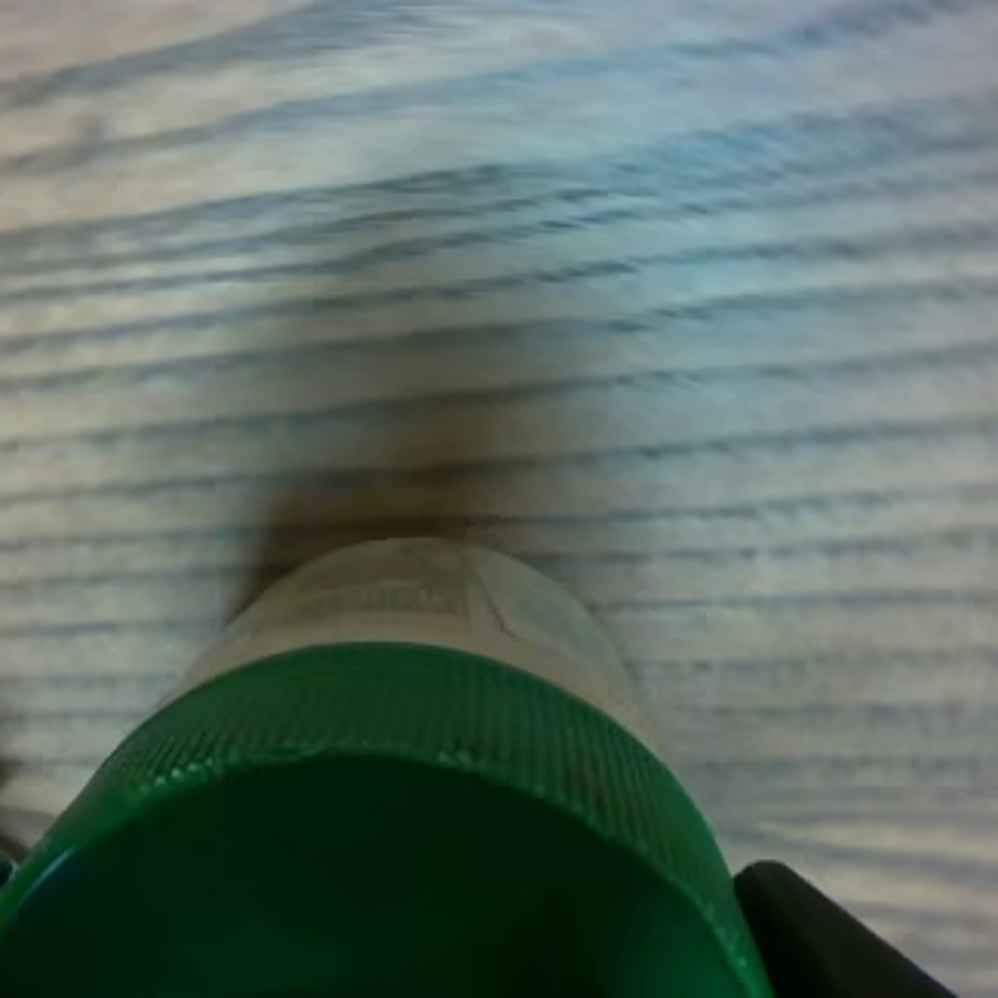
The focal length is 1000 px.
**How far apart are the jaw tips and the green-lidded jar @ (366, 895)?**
3.1cm.

